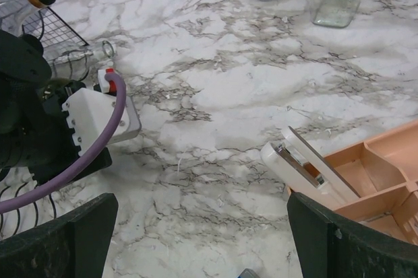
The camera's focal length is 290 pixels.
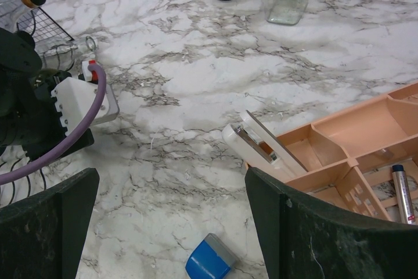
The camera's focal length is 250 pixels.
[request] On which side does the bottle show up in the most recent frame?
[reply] Right.
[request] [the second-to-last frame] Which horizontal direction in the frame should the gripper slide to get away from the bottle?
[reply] Left.
